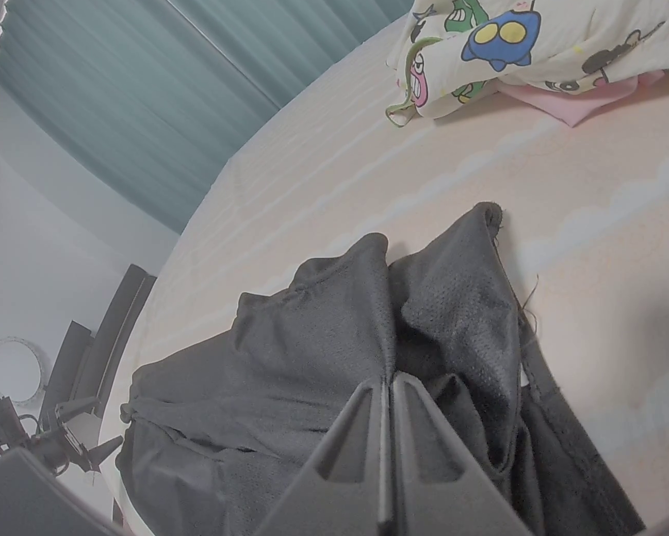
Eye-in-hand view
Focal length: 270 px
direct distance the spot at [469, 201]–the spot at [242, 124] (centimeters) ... 175
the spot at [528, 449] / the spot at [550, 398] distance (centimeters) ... 2
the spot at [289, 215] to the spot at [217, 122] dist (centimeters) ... 163
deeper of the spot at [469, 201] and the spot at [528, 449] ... spot at [469, 201]
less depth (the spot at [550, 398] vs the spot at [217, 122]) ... spot at [550, 398]
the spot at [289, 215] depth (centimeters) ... 31
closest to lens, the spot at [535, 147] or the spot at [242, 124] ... spot at [535, 147]
